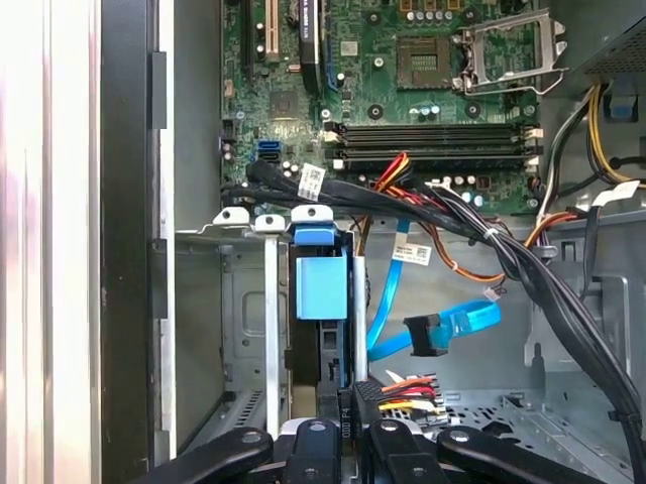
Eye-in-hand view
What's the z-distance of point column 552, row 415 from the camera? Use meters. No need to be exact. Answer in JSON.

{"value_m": 0.29}

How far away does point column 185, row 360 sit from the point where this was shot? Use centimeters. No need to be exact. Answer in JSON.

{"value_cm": 23}

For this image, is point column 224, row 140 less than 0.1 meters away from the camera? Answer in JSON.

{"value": false}

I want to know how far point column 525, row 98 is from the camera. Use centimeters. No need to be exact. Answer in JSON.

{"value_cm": 31}

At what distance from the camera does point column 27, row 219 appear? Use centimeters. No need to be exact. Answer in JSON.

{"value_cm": 34}

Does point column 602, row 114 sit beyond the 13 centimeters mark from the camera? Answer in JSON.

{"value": true}

